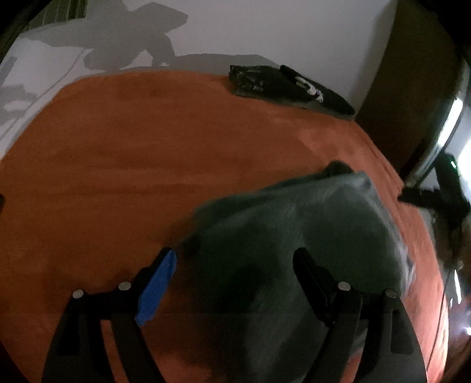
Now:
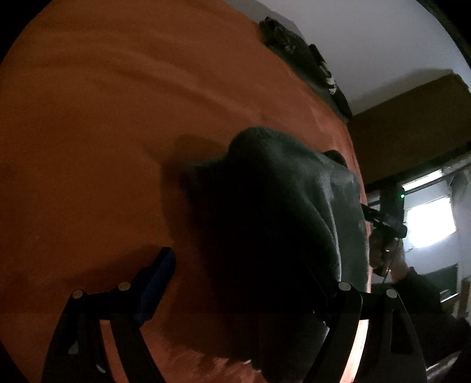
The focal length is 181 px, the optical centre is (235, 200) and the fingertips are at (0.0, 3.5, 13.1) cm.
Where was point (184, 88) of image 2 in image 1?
[166, 183]
